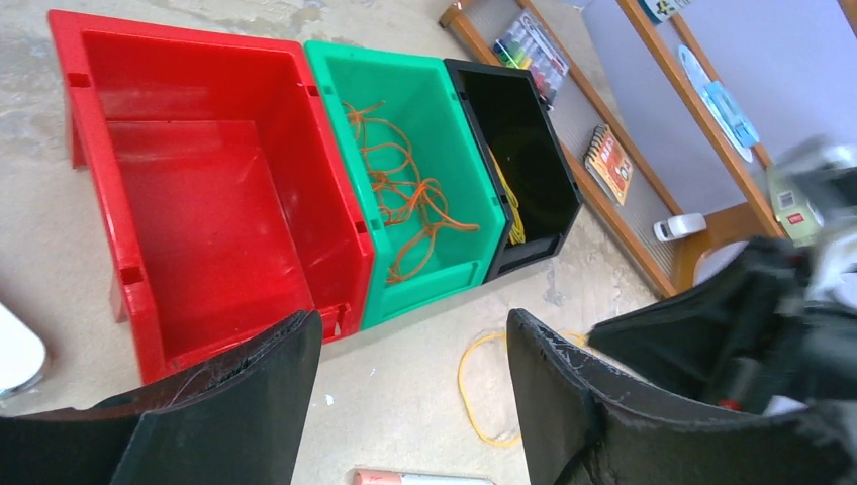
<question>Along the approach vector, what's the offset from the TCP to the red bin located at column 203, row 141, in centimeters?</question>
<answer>16.4 cm</answer>
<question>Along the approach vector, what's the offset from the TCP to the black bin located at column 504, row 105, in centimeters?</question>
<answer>31.3 cm</answer>
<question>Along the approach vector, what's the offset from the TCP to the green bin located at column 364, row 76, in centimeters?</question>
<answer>21.5 cm</answer>
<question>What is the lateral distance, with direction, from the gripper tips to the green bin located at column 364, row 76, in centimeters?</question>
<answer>4.2 cm to the left</answer>
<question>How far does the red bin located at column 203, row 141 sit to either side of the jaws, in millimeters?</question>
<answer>146 mm to the left</answer>
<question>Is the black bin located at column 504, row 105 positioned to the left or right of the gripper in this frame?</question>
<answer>right</answer>
